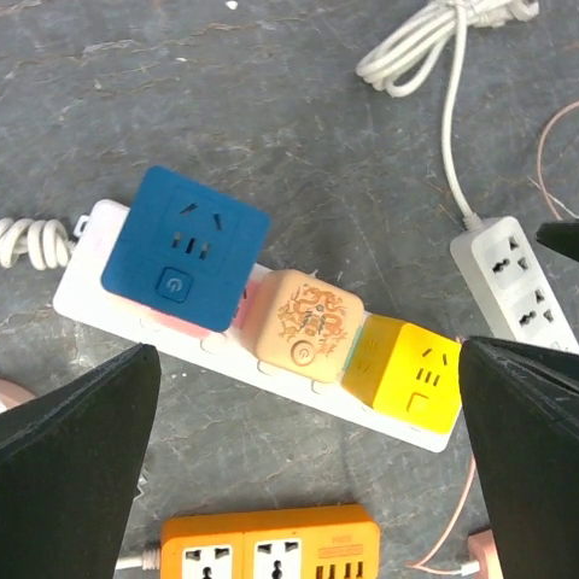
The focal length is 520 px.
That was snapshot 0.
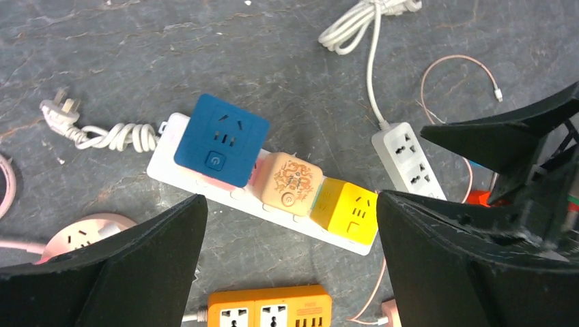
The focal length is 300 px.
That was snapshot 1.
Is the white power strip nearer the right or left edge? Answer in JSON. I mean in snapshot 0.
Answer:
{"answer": "left"}
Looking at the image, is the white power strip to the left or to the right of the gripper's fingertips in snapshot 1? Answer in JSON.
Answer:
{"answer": "left"}
